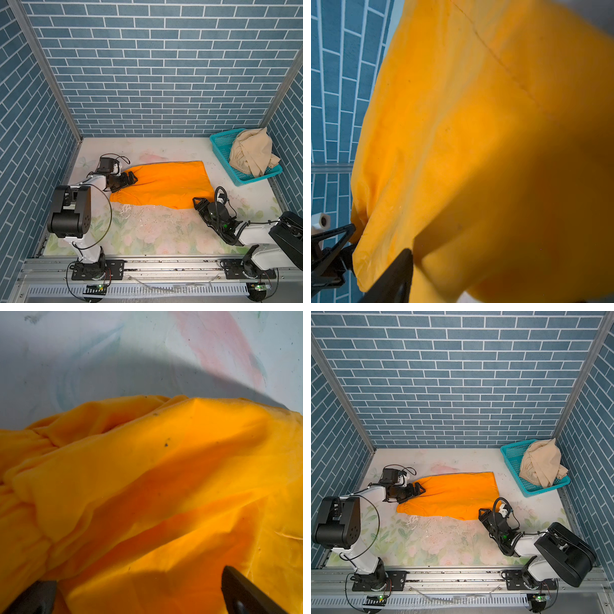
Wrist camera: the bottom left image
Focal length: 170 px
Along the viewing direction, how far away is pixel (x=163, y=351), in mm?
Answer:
Estimated at 146 mm.
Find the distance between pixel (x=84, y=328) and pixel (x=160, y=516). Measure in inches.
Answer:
Roughly 4.8 in in a straight line.
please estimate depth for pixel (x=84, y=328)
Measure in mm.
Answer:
Approximately 109 mm.
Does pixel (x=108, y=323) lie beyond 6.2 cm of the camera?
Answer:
Yes
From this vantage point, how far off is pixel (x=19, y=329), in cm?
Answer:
8.9 cm, roughly.
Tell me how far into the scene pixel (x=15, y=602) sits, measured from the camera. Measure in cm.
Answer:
It's 6.0 cm away.
